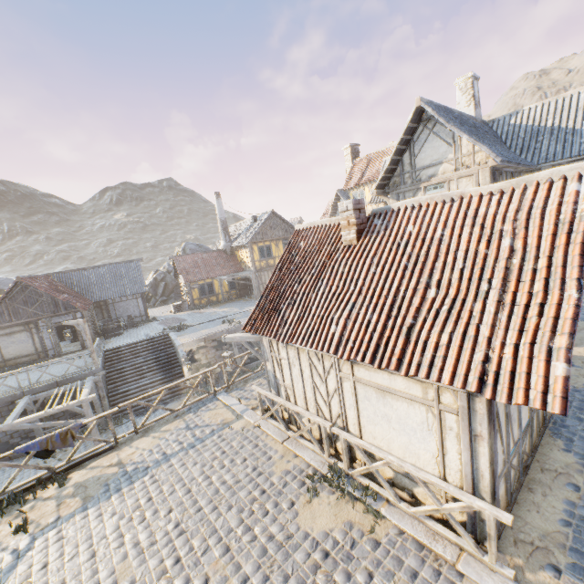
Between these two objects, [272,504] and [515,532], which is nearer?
[515,532]

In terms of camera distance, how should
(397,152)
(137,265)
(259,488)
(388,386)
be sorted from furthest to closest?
(137,265), (397,152), (259,488), (388,386)

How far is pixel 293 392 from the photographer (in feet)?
27.1

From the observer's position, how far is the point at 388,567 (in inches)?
192

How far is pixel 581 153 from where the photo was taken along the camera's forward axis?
38.0 ft

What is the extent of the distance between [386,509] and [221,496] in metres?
3.70

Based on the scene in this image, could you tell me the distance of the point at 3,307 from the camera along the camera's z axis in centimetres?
1920

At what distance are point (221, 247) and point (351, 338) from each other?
29.9 metres

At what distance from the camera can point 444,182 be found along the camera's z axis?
1175 centimetres

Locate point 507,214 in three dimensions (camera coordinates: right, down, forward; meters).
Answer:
(4.09, -1.46, 5.53)

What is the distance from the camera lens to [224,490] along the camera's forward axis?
22.9ft

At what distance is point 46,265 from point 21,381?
7001 centimetres

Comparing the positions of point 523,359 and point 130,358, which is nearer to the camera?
point 523,359

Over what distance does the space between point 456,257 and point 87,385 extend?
17.9 metres

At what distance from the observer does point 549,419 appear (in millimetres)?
7523

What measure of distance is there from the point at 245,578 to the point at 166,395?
16102 millimetres

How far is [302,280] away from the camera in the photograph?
8805 mm

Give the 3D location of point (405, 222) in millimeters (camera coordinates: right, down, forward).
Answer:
(2781, -1709, 7148)

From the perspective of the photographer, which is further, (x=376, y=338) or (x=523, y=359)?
(x=376, y=338)

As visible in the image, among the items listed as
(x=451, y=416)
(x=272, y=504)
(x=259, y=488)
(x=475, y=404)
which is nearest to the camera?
(x=475, y=404)

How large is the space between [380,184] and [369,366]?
33.4 ft

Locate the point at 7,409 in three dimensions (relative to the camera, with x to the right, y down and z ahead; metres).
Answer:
(-14.96, 6.17, 15.37)

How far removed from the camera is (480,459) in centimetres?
467
